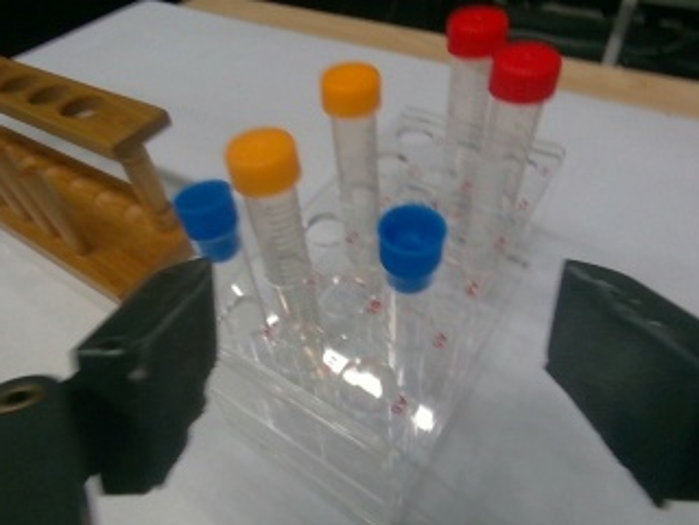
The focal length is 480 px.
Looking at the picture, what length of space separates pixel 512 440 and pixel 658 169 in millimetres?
213

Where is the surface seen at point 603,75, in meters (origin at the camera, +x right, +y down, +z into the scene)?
(0.225, -0.166, 0.425)

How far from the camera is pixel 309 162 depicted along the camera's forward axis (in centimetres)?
33.5

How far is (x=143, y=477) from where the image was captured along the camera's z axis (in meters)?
0.068

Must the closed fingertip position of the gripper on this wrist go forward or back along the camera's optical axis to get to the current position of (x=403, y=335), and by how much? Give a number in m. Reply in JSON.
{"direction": "forward", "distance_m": 0.036}

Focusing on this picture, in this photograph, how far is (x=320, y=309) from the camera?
0.159m

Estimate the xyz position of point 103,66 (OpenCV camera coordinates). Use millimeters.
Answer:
(-250, -199, 472)

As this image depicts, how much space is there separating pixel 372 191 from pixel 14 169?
0.194 metres

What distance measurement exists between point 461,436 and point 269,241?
11.6 centimetres

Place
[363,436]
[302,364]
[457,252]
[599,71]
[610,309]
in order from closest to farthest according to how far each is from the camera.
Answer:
[610,309], [363,436], [302,364], [457,252], [599,71]

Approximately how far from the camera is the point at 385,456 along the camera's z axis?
124 mm

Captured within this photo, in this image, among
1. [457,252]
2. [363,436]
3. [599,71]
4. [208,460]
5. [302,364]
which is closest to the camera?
[363,436]

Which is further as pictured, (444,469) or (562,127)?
(562,127)

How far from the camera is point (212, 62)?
0.459 meters

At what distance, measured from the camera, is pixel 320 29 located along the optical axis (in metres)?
0.543

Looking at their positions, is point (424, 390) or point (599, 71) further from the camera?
point (599, 71)

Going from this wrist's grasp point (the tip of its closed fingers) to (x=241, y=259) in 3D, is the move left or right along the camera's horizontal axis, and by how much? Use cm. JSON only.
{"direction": "left", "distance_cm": 3.8}

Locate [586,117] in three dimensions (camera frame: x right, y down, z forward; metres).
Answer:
(0.172, -0.106, 0.349)

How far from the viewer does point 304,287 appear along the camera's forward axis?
0.166 m

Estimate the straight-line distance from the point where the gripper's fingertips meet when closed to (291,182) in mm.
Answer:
44

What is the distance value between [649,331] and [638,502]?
0.490 feet

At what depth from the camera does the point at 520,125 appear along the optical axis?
15.7 centimetres

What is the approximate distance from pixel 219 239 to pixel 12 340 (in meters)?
0.190

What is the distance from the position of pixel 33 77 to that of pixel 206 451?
9.17 inches

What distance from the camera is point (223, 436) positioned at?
20.3 cm

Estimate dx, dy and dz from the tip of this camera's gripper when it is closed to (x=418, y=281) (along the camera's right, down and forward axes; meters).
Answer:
(0.011, -0.002, 0.005)

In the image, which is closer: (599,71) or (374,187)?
(374,187)
